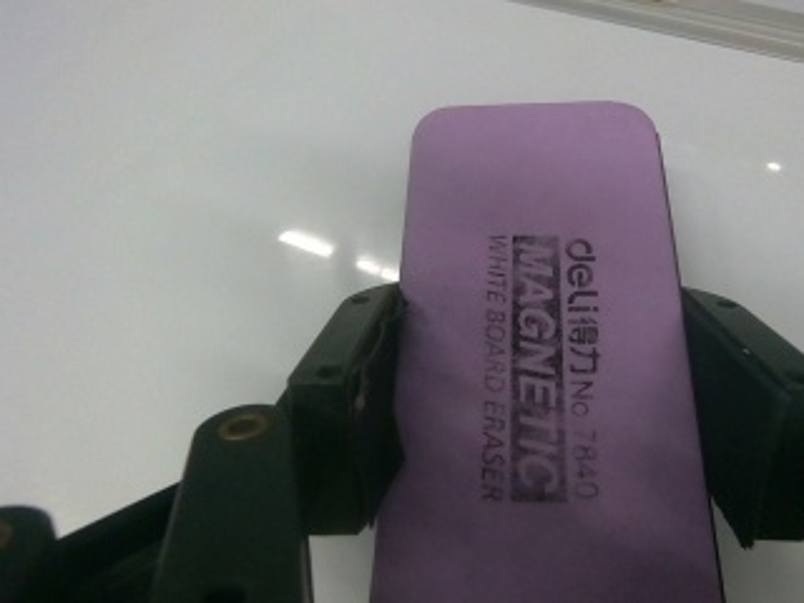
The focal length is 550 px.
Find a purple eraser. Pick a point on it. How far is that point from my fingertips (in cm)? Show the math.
Where the fingertips would meet: pixel (524, 333), depth ≈ 11.2 cm
Purple eraser: pixel (546, 508), depth ≈ 7.6 cm
Forward = object depth - fingertip depth = 7.6 - 11.2 = -3.6 cm
Right of the fingertips ≈ 0.0 cm
Down from the fingertips ≈ 2.2 cm
Straight-line distance = √(forward² + right² + down²) = √((-3.6)² + 0.0² + 2.2²) = 4.2 cm
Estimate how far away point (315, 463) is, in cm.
7.0
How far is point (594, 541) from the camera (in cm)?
7.4
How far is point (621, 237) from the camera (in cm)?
8.9
